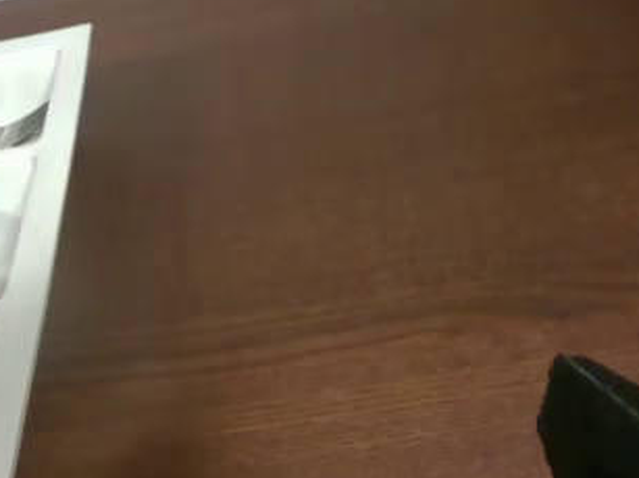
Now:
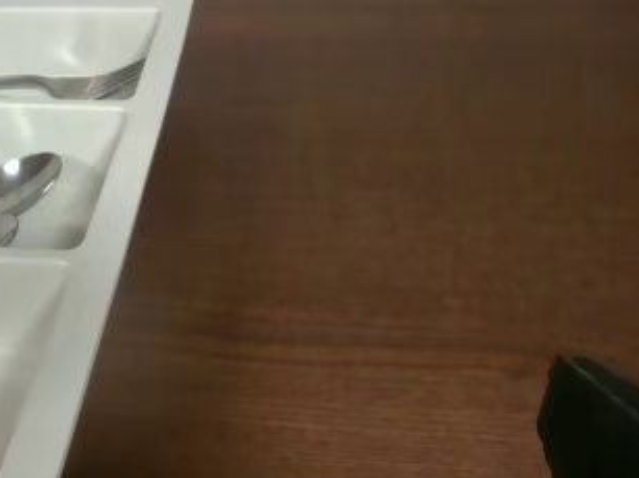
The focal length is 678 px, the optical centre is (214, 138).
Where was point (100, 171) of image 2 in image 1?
[19, 218]
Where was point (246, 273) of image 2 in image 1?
[182, 289]
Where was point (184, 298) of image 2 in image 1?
[124, 326]
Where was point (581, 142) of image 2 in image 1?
[486, 95]
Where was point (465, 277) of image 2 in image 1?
[392, 248]
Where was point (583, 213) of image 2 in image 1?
[496, 163]
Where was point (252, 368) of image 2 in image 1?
[199, 382]
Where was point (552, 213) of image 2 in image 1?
[467, 169]
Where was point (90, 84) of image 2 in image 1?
[5, 132]
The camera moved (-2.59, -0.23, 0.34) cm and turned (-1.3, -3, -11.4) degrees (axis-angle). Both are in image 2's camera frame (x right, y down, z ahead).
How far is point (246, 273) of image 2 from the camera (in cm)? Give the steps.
Match in image 1: (182, 289)
Lens distortion: small
Corrected for the turn = (182, 289) rotated by (1.3, 3, 11.4) degrees = (190, 267)
Shift in x = 190 - 246 = -56 px
Pixels from centre = 190 - 214 = -24 px
Depth = (focal length * move right - pixels from centre * move ahead) / shift = (678 * (-2.59) - (-24) * 0.34) / (-56) = (-1756.02 - (-8.16)) / (-56) = -1747.86 / (-56) = 31.2 cm
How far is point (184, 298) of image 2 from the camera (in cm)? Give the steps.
Match in image 1: (124, 326)
Lens distortion: small
Corrected for the turn = (124, 326) rotated by (1.3, 3, 11.4) degrees = (127, 291)
Shift in x = 127 - 184 = -57 px
Pixels from centre = 127 - 214 = -87 px
Depth = (focal length * move right - pixels from centre * move ahead) / shift = (678 * (-2.59) - (-87) * 0.34) / (-57) = (-1756.02 - (-29.58)) / (-57) = -1726.44 / (-57) = 30.3 cm
